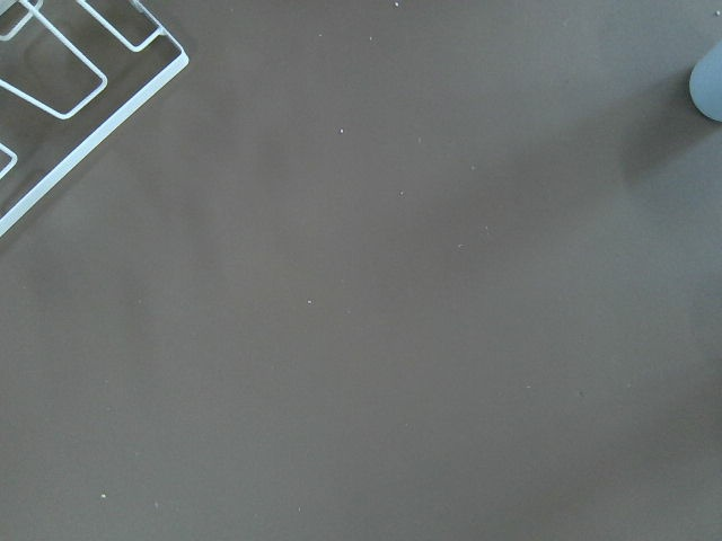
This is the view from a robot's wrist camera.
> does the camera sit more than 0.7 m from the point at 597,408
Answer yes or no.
No
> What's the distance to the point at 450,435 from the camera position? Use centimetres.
The camera is 39.2 cm from the point at 450,435.
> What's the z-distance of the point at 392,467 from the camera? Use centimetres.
38.9 cm from the camera.
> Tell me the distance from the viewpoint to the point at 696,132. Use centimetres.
It's about 41.6 cm away.
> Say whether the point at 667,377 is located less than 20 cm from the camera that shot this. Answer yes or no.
No
